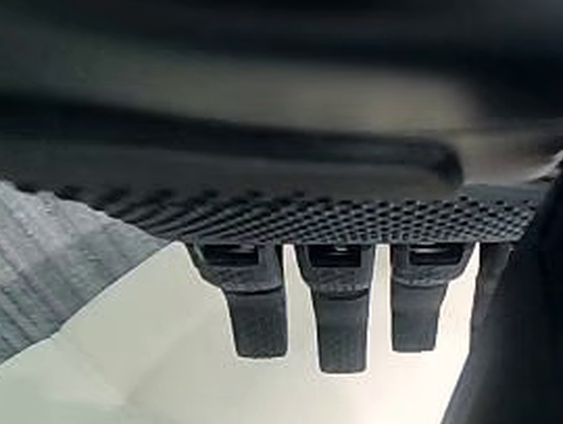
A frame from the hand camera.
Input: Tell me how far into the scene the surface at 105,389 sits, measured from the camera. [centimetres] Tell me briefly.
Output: The surface at 105,389 lies at roughly 42.6 cm from the camera.
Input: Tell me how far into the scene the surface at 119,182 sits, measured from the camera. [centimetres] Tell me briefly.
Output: The surface at 119,182 lies at roughly 7.3 cm from the camera.
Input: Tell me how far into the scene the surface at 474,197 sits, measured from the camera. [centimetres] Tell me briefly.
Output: The surface at 474,197 lies at roughly 8.2 cm from the camera.
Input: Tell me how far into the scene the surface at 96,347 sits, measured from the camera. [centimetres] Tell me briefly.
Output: The surface at 96,347 lies at roughly 46.6 cm from the camera.
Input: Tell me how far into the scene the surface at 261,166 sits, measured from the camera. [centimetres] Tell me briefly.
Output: The surface at 261,166 lies at roughly 6.8 cm from the camera.
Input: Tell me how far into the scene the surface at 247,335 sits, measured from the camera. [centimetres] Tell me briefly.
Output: The surface at 247,335 lies at roughly 16.7 cm from the camera.
